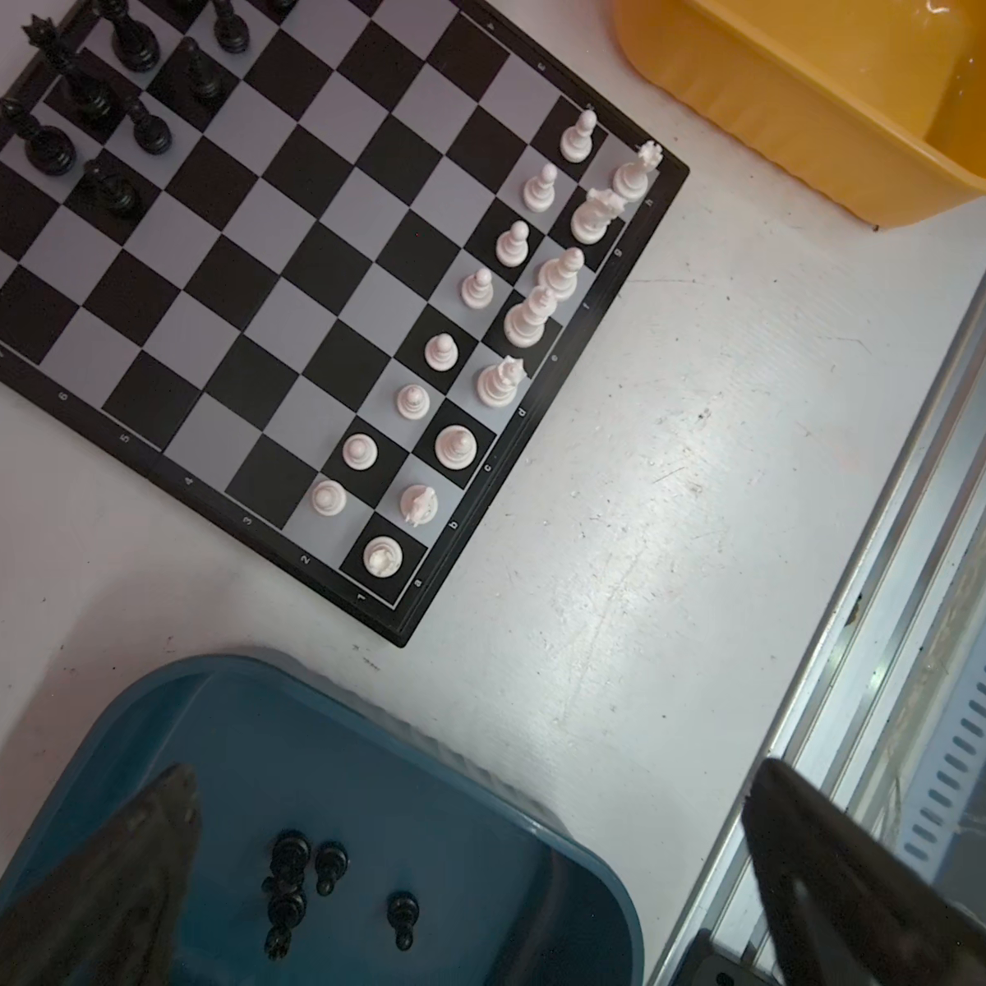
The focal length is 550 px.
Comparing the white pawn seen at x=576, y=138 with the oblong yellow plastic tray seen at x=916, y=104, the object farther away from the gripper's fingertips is the oblong yellow plastic tray.
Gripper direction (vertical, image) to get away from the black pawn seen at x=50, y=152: down.
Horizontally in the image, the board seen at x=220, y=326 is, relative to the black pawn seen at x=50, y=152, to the right.
